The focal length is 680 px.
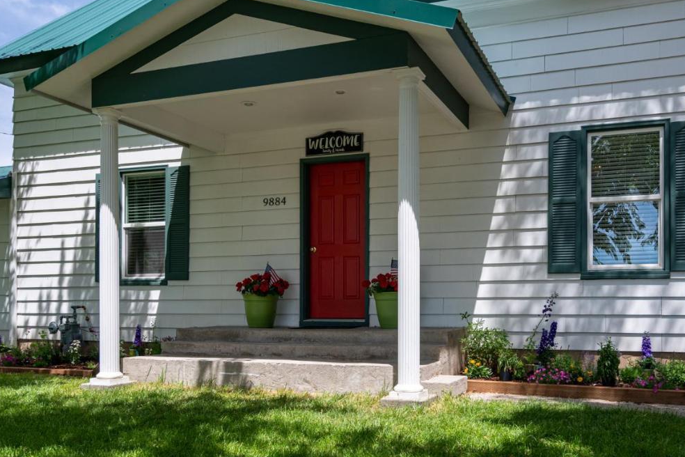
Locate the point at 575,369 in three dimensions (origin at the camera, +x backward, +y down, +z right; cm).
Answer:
(-709, 147, 242)

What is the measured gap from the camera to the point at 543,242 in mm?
7717

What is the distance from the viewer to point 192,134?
8756 millimetres

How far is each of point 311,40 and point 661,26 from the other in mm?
3832

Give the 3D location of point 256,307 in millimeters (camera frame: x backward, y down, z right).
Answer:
(-8565, 994, -1081)

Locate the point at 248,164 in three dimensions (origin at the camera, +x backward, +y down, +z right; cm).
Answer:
(-927, -86, -127)

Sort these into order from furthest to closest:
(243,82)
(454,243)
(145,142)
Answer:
1. (145,142)
2. (454,243)
3. (243,82)

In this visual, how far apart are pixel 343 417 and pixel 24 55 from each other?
768cm

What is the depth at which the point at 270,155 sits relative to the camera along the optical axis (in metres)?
9.15

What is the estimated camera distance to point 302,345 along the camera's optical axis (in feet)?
24.3

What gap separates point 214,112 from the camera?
27.1ft

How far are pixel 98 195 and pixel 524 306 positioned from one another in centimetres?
628

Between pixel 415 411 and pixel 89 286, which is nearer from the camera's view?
pixel 415 411

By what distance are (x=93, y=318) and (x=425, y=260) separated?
203 inches

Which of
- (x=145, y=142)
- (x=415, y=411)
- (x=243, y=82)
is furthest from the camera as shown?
(x=145, y=142)

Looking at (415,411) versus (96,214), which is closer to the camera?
(415,411)

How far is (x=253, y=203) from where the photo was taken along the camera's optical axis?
9207mm

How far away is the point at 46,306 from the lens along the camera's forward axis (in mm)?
10397

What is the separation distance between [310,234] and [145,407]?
359cm

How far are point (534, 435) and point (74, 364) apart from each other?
6.92 meters

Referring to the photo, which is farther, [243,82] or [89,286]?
[89,286]

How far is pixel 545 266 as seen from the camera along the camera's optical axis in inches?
302

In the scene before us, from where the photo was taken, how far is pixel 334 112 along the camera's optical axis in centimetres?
830
